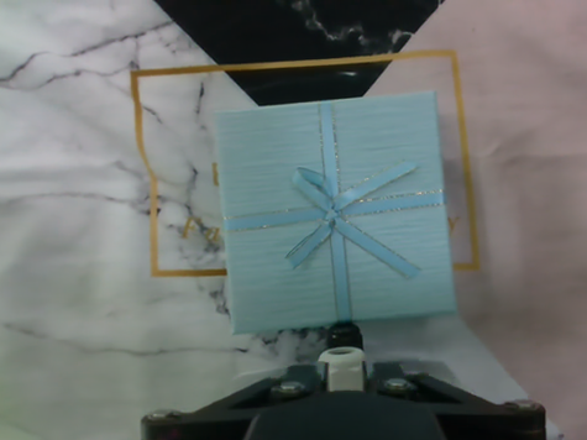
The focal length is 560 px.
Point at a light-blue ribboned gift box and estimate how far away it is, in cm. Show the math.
Pixel: (331, 162)
Opposite edges: (222, 223), (444, 202)
Size in pixels = √((444 - 222)² + (223 - 202)²) = 223 px
Real size ≈ 14.9 cm
Depth = focal length · real size / size in pixels = 560 · 14.9 / 223 = 37.4 cm
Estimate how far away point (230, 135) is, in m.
0.38
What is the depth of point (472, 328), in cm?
44.2
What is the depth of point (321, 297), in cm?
37.3
